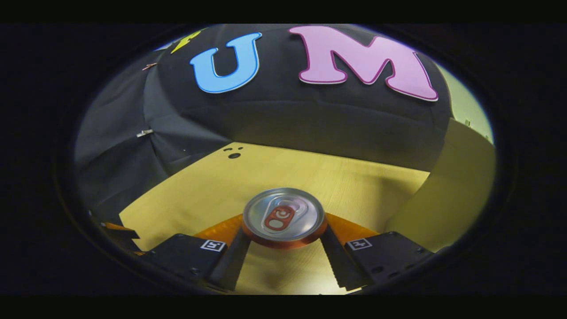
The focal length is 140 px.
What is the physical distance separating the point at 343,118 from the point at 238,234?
0.399 metres

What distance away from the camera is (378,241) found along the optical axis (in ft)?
0.198

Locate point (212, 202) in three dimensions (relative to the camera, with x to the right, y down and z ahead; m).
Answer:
(-0.202, 0.103, 0.331)

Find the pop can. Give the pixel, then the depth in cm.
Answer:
(283, 217), 10.9 cm

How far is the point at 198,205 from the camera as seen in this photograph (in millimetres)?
323

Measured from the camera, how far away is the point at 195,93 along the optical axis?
0.334 m

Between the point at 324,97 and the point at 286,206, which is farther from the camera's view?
the point at 324,97

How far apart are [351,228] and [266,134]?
50.4 centimetres

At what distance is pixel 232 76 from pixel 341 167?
1.762 ft

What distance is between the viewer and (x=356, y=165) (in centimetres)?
45.4

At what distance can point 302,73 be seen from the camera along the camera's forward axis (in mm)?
258

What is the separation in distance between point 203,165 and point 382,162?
2.484ft

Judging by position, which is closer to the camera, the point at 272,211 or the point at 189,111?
the point at 272,211

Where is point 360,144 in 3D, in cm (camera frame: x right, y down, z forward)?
(26.8, -10.3, 40.1)

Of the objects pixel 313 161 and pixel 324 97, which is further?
pixel 313 161

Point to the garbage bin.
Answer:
(448, 195)

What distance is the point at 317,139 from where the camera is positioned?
0.460 m

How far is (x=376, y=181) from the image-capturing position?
1.211ft

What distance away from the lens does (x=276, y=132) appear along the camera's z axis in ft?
1.644
